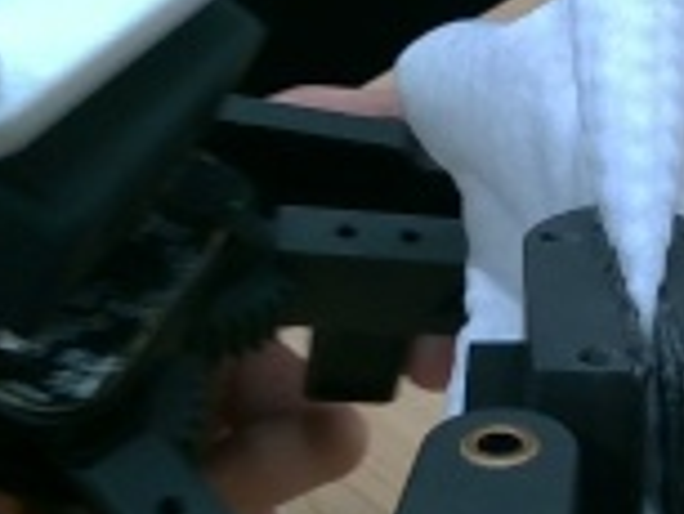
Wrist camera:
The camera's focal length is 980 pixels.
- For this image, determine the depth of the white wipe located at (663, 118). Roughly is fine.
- approximately 0.09 meters
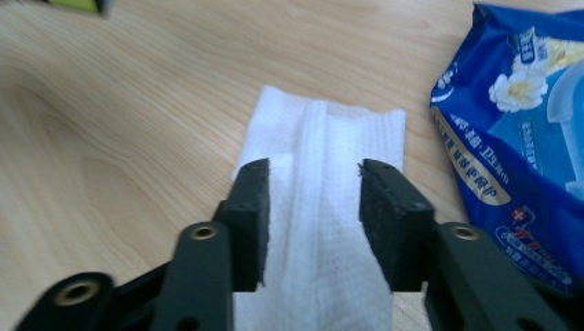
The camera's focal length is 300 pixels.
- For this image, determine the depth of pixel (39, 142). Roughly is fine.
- approximately 0.19 meters
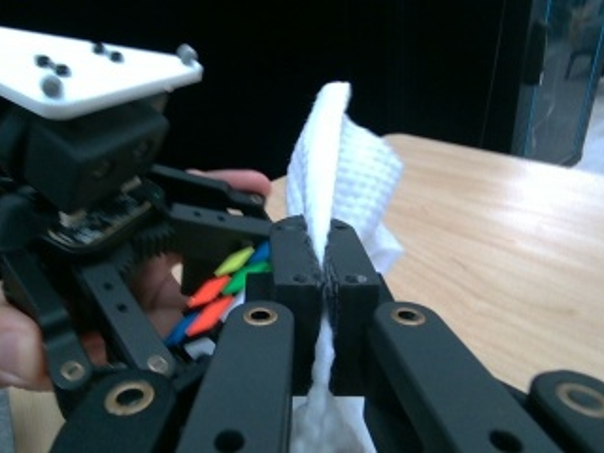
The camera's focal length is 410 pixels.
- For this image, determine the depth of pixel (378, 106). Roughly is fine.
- approximately 1.46 meters
